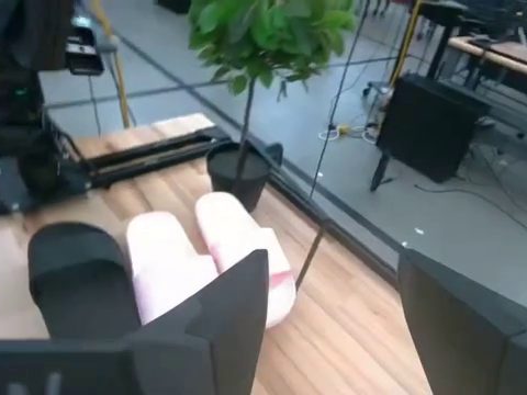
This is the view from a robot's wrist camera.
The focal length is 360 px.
<question>how far till the fingertips are even with the pink slide at column 235, row 236
A rough figure will do.</question>
<answer>13 inches.</answer>
<question>How much more must the gripper move forward for its fingers to be level with the black slide at column 81, row 291? A rough figure will do.</question>
<answer>10 inches.</answer>
<question>what in-plane offset gets the end effector aligned with the black slide at column 81, row 291 in the wrist cam view
A rough figure will do.</question>
<answer>Left 11 inches; down 7 inches.</answer>
<question>How much do the fingers need to go left or right to get in line with the pink slide at column 235, row 236? A rough figure will do.</question>
<answer>Left 4 inches.</answer>
